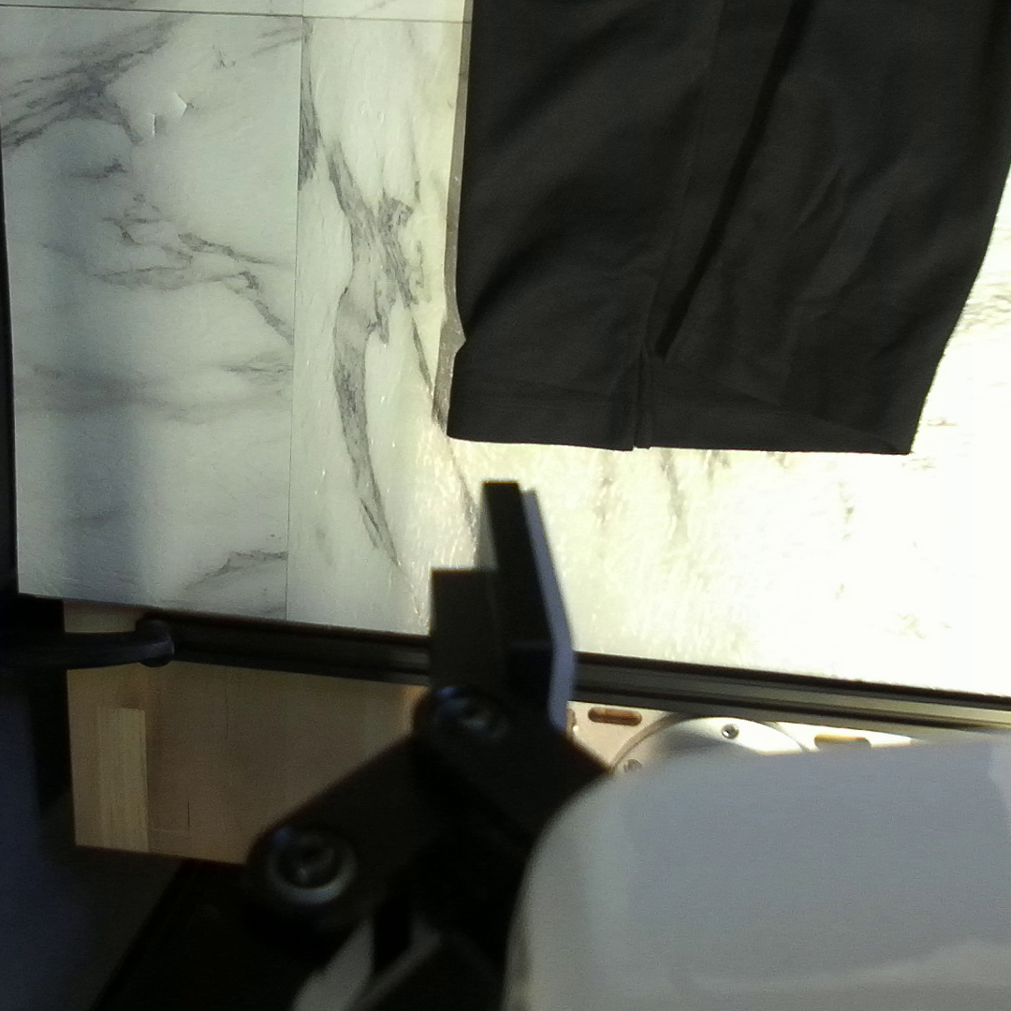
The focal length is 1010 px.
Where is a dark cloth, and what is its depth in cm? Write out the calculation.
Location: (737, 155)
Edge pixels: (458, 218), (991, 227)
Size in pixels = √((991 − 458)² + (227 − 218)²) = 533 px
Actual size ≈ 24.3 cm
Depth = focal length × actual size / size in pixels = 1010 × 24.3 / 533 = 46.0 cm
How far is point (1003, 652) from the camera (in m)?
0.515
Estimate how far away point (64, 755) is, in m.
0.662
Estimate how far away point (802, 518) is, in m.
0.512
